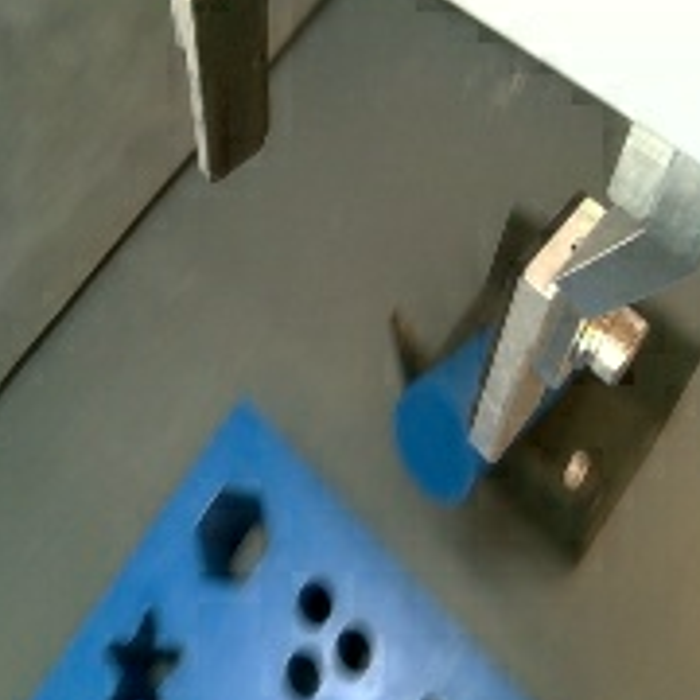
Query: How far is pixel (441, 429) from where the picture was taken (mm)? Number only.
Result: 248
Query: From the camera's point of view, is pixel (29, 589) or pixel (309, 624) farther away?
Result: pixel (29, 589)
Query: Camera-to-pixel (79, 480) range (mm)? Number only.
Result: 415
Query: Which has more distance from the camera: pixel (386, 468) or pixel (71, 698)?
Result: pixel (386, 468)
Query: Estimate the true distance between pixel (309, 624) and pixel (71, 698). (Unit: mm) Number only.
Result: 130
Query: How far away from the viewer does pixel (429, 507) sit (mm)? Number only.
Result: 357
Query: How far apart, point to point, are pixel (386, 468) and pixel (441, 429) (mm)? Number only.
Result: 128
